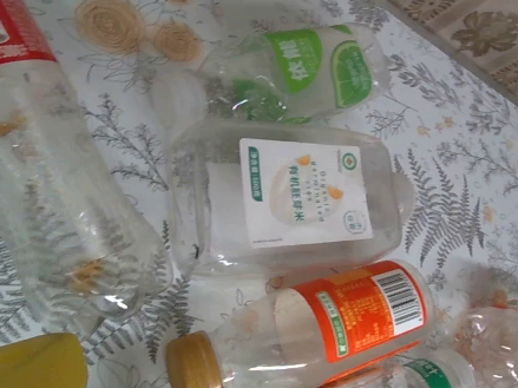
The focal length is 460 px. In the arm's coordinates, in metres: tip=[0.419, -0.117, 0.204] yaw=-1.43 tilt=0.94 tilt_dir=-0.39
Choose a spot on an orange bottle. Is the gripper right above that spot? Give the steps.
Orange bottle: at (354, 313)
Going straight down, the gripper lands at: (109, 343)
Offset right in the image ≈ 0.115 m
Offset up in the image ≈ 0.016 m
Image right, in the arm's axes = (cos(yaw), sin(yaw)) = (cos(-1.43), sin(-1.43)) = (0.140, -0.990)
Image up, in the arm's axes = (-sin(yaw), cos(yaw)) = (0.990, 0.140)
Move = offset right × image right + offset up × image up = 0.115 × (0.140, -0.990) + 0.016 × (0.990, 0.140) = (0.032, -0.112) m
Target = tip + move = (0.419, -0.117) + (0.032, -0.112) = (0.451, -0.229) m
Distance to move = √(0.032² + (-0.112)²) = 0.116 m
Lined up (within 0.02 m)? 0.116 ≥ 0.02, so no
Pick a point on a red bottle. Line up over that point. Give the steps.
Red bottle: at (4, 137)
Going straight down, the gripper lands at: (109, 343)
Offset right in the image ≈ -0.064 m
Offset up in the image ≈ 0.084 m
Image right, in the arm's axes = (cos(yaw), sin(yaw)) = (cos(-1.43), sin(-1.43)) = (0.140, -0.990)
Image up, in the arm's axes = (-sin(yaw), cos(yaw)) = (0.990, 0.140)
Move = offset right × image right + offset up × image up = -0.064 × (0.140, -0.990) + 0.084 × (0.990, 0.140) = (0.074, 0.075) m
Target = tip + move = (0.419, -0.117) + (0.074, 0.075) = (0.493, -0.042) m
Distance to move = √(0.074² + 0.075²) = 0.105 m
Already lined up (within 0.02 m)? 0.105 ≥ 0.02, so no
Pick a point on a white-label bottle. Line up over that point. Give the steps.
White-label bottle: at (300, 197)
Going straight down, the gripper lands at: (109, 343)
Offset right in the image ≈ 0.083 m
Offset up in the image ≈ 0.080 m
Image right, in the arm's axes = (cos(yaw), sin(yaw)) = (cos(-1.43), sin(-1.43)) = (0.140, -0.990)
Image up, in the arm's axes = (-sin(yaw), cos(yaw)) = (0.990, 0.140)
Move = offset right × image right + offset up × image up = 0.083 × (0.140, -0.990) + 0.080 × (0.990, 0.140) = (0.091, -0.071) m
Target = tip + move = (0.419, -0.117) + (0.091, -0.071) = (0.510, -0.188) m
Distance to move = √(0.091² + (-0.071)²) = 0.115 m
Already lined up (within 0.02 m)? 0.115 ≥ 0.02, so no
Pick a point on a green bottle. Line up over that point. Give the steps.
Green bottle: at (307, 66)
Going straight down, the gripper lands at: (109, 343)
Offset right in the image ≈ 0.084 m
Offset up in the image ≈ 0.162 m
Image right, in the arm's axes = (cos(yaw), sin(yaw)) = (cos(-1.43), sin(-1.43)) = (0.140, -0.990)
Image up, in the arm's axes = (-sin(yaw), cos(yaw)) = (0.990, 0.140)
Move = offset right × image right + offset up × image up = 0.084 × (0.140, -0.990) + 0.162 × (0.990, 0.140) = (0.172, -0.060) m
Target = tip + move = (0.419, -0.117) + (0.172, -0.060) = (0.591, -0.177) m
Distance to move = √(0.172² + (-0.060)²) = 0.182 m
Already lined up (within 0.02 m)? 0.182 ≥ 0.02, so no
